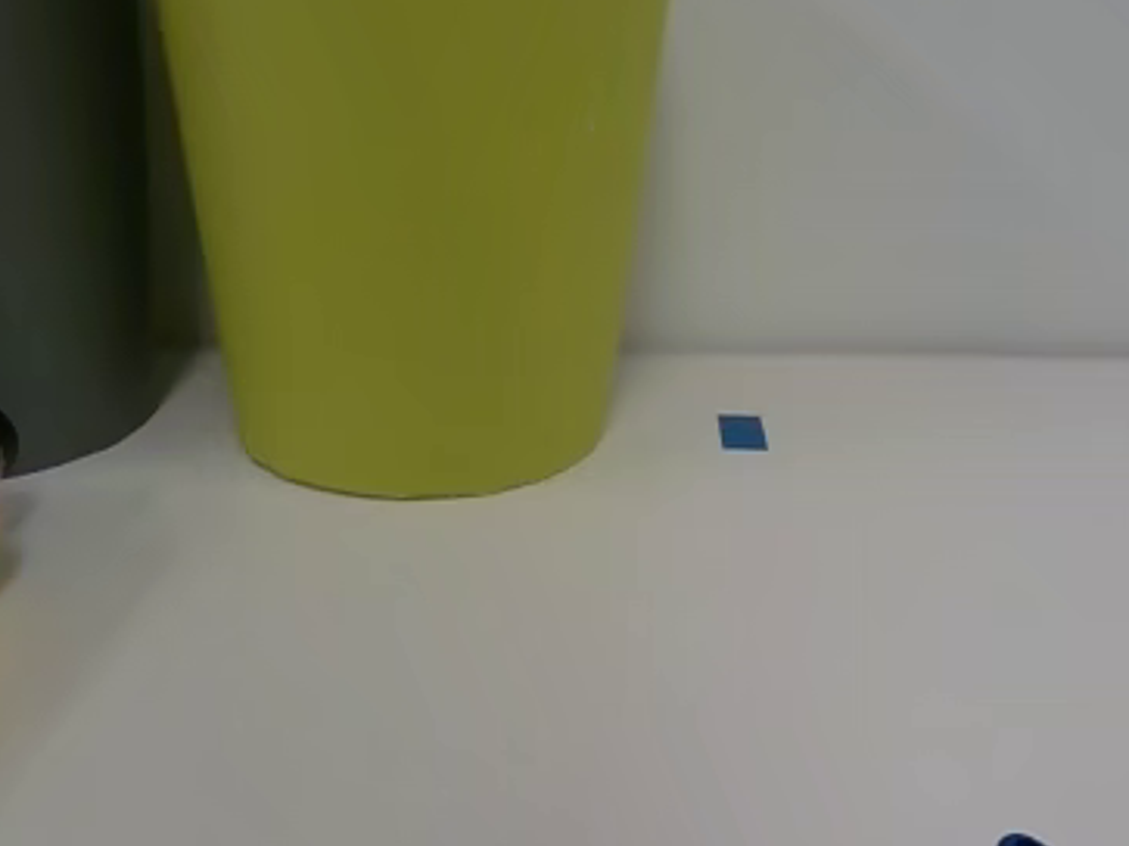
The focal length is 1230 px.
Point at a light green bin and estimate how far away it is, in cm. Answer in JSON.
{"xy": [418, 110], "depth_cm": 38.6}
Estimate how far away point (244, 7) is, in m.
0.378
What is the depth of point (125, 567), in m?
0.413
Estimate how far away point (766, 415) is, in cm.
54.3
